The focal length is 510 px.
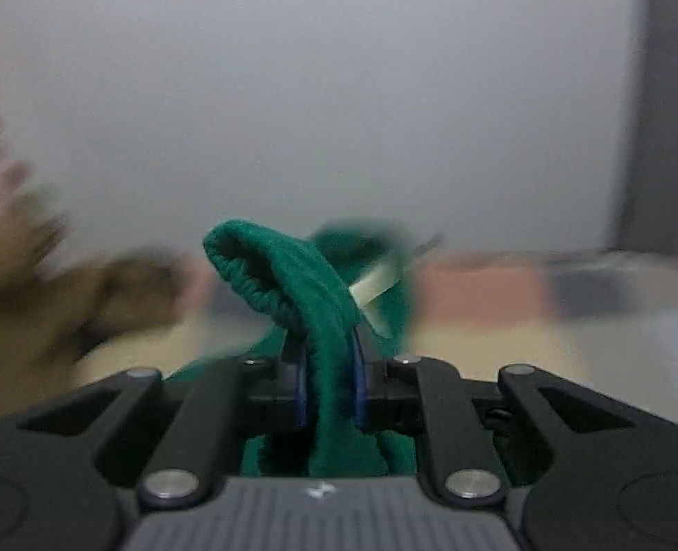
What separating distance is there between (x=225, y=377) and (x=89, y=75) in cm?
189.5

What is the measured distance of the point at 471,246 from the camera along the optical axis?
1916 millimetres

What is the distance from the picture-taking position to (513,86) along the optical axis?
1.614 meters

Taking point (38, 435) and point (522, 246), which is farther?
point (522, 246)

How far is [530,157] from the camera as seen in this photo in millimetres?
1739

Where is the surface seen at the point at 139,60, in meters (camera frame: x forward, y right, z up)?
(1.585, -0.691, 0.734)

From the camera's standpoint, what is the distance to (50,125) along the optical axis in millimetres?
1699

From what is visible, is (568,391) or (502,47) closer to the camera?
(568,391)

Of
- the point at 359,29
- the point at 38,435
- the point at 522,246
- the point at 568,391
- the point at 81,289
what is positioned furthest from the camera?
the point at 522,246

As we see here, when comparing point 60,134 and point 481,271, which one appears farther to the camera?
point 60,134

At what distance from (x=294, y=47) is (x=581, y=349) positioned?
1.320m

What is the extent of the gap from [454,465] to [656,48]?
6.348 ft

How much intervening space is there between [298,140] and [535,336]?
48.24 inches

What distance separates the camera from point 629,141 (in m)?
1.704

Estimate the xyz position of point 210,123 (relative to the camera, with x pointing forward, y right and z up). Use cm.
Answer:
(170.6, -44.6, 52.2)

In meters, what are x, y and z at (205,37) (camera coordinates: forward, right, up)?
(1.550, -0.443, 0.785)

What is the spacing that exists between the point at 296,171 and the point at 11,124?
1175mm

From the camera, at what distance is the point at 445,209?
1846 mm

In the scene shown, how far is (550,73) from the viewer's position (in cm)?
158.6

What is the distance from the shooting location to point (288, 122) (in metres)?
1.702

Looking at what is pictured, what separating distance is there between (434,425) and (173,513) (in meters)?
0.040

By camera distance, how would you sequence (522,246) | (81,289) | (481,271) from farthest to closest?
(522,246) > (481,271) > (81,289)

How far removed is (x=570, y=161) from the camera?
5.710 ft
